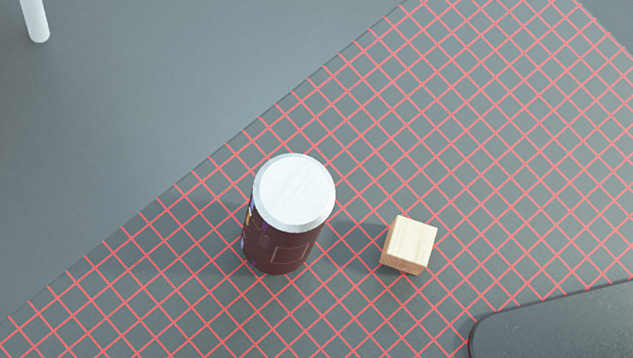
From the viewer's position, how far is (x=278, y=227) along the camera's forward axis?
0.689 m

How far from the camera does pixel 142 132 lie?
155.3cm

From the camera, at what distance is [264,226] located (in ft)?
2.302

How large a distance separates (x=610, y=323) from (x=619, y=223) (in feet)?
0.276

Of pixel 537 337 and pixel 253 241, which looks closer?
pixel 253 241

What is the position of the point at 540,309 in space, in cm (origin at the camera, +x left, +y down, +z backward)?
(-16.9, 9.8, -82.1)

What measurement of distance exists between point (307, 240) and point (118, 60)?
3.047 feet

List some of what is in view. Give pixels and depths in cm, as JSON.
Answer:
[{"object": "can", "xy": [286, 212], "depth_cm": 68.9}]

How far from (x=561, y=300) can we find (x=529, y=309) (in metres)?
0.027

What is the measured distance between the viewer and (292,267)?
2.602 feet

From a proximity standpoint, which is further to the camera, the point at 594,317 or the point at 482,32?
the point at 482,32

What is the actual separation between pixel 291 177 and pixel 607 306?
0.288 m

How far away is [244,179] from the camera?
83.3 centimetres

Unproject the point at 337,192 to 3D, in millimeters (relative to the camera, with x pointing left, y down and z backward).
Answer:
(-16, 11, -839)

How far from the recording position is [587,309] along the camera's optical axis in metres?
0.826

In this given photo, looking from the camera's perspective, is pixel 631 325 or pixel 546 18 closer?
pixel 631 325

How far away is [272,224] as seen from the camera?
69.0 cm

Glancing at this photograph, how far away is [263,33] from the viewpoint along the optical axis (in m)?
1.623
